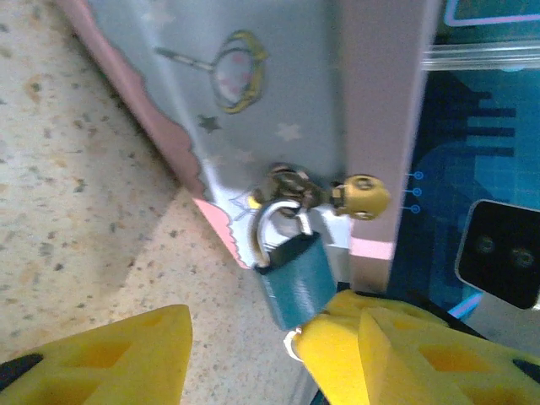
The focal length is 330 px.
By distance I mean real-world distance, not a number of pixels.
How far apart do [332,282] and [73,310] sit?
0.08 m

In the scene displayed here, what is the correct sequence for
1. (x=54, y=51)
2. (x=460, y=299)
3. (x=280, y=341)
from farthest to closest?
(x=460, y=299) > (x=280, y=341) > (x=54, y=51)

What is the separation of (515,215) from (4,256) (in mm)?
181

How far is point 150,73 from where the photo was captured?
0.272ft

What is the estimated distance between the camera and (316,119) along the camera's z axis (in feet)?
0.27

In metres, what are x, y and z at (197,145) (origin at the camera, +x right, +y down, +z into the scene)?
(-0.022, -0.017, 0.102)

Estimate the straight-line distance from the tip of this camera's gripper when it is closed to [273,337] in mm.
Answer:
191

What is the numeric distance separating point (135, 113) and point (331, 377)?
0.339 ft

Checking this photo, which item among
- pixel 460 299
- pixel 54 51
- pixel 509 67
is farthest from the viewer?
pixel 509 67

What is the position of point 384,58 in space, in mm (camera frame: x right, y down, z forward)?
(21, -27, 61)

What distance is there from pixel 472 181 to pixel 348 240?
2.156 ft

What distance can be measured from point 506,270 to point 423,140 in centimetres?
62.5

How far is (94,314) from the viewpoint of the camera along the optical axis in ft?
0.31

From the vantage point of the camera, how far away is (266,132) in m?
0.09

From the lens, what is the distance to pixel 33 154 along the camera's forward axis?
0.07m

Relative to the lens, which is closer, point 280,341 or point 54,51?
point 54,51

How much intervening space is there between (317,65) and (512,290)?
13.6 centimetres

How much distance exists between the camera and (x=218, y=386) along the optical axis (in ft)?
0.59

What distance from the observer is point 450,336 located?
0.07 metres

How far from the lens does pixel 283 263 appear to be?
0.329 ft

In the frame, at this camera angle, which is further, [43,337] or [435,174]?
[435,174]

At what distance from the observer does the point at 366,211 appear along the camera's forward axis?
0.10m

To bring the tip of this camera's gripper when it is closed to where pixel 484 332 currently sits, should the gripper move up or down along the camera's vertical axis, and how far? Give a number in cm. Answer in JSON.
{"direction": "down", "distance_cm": 2.6}

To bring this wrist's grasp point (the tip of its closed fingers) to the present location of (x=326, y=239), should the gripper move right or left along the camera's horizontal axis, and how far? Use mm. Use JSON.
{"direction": "right", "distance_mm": 20}

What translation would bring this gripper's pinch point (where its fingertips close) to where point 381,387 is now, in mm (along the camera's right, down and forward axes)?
(25, 9, -18)

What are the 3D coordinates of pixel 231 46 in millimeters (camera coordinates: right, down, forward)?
(-9, -35, 73)
